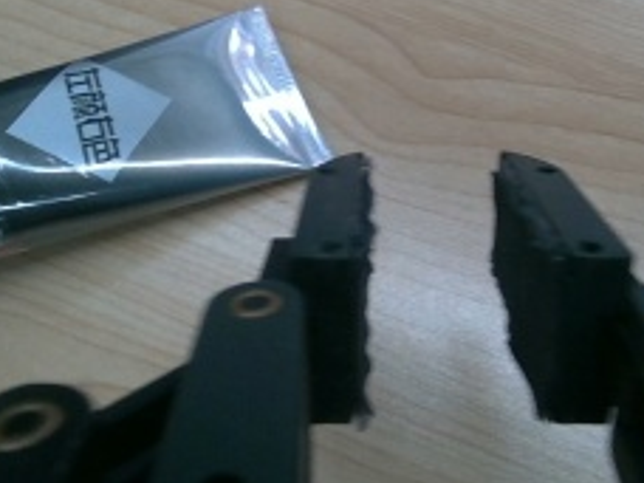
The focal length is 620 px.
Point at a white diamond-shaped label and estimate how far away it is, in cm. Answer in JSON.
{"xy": [91, 114], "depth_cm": 15.8}
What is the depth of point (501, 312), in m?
0.151
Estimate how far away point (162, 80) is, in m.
0.168
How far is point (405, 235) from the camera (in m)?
0.161
